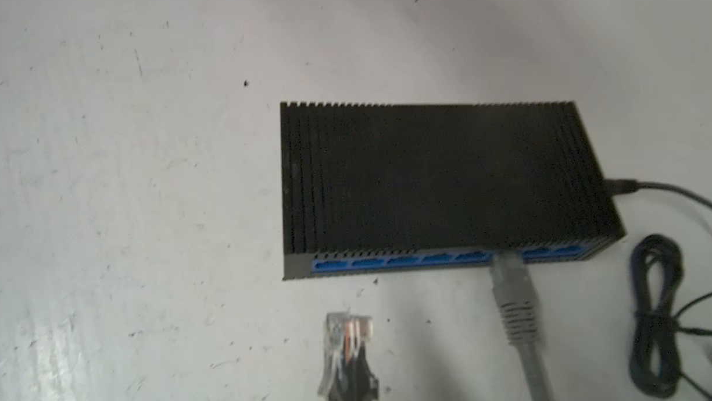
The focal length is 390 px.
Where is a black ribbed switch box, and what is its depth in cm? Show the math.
Location: (431, 184)
Endpoints: (283, 191), (603, 181)
Size in pixels = √((603 - 283)² + (191 - 181)²) = 320 px
Physical size ≈ 13.6 cm
Depth = focal length · physical size / size in pixels = 390 · 13.6 / 320 = 16.6 cm
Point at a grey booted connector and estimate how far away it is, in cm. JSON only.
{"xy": [512, 286], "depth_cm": 15.7}
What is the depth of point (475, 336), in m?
0.16
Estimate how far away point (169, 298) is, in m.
0.16
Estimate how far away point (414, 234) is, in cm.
15.1
